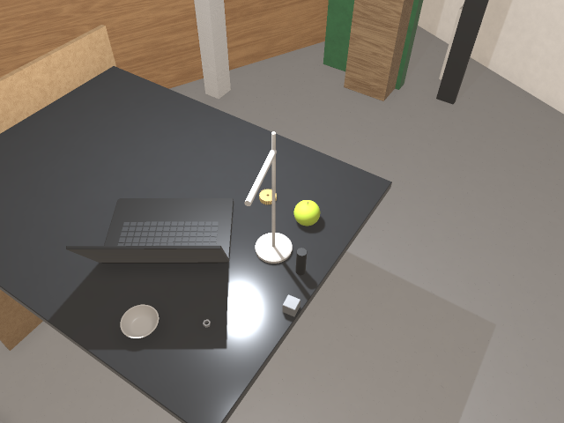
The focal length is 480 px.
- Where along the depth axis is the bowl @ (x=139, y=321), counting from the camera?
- ~115 centimetres.
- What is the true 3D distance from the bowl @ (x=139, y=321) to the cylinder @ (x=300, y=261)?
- ~41 centimetres.
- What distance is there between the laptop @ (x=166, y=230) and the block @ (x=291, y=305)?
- ~42 centimetres.
